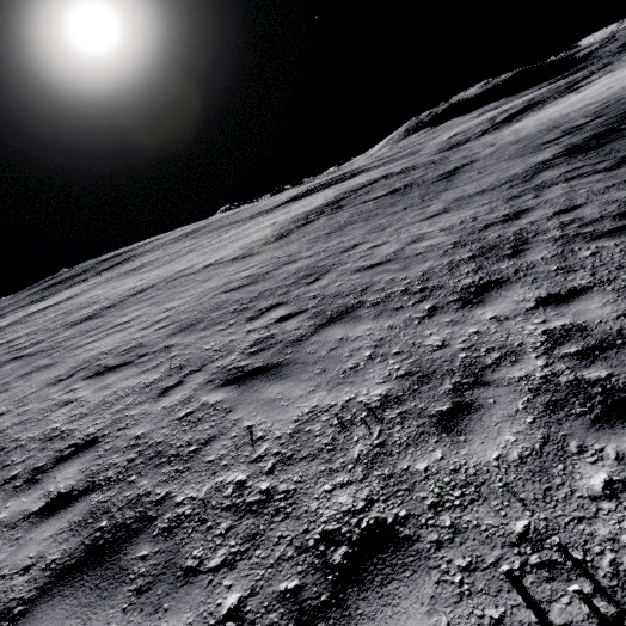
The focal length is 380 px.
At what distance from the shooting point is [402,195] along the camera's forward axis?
16.8m

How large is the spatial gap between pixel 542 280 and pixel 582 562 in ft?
12.6

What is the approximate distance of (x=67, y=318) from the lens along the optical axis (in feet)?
64.3

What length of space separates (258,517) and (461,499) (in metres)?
1.46

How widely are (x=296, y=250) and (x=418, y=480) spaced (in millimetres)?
11043

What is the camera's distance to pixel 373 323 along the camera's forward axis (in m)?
5.50

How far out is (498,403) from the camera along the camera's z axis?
3.22 m

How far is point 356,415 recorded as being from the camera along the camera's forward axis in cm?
367

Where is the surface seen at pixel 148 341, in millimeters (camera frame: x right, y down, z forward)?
(-3758, 622, 8703)

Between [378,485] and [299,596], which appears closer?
[299,596]

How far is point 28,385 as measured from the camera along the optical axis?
8.91m

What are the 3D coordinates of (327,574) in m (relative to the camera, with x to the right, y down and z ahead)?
(0.09, 1.56, 2.37)

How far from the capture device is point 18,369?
1109cm

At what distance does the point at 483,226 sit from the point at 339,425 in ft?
21.6

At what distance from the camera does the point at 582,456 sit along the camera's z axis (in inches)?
99.6

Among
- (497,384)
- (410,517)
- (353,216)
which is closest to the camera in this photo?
(410,517)

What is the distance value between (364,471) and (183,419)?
257 centimetres

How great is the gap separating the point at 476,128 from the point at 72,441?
42.1m

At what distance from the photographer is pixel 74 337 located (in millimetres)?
12841

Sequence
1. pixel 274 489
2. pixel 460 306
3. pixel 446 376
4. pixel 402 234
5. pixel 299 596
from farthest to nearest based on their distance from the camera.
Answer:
1. pixel 402 234
2. pixel 460 306
3. pixel 446 376
4. pixel 274 489
5. pixel 299 596

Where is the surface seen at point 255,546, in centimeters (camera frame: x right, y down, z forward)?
(-40, 161, 272)

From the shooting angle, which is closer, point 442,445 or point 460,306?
point 442,445

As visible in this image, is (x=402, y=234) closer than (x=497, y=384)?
No
